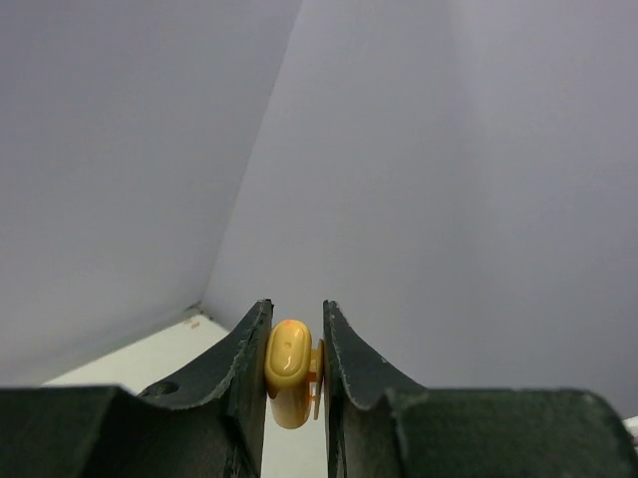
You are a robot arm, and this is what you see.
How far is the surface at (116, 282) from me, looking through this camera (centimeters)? 67.5 centimeters.
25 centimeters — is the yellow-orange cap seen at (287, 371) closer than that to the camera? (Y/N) Y.
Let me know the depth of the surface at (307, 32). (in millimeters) 795 millimeters.
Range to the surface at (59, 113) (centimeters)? 46.2 centimeters.
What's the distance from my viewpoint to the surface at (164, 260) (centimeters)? 77.1 centimeters.
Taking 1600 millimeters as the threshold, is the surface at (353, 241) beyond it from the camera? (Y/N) N.
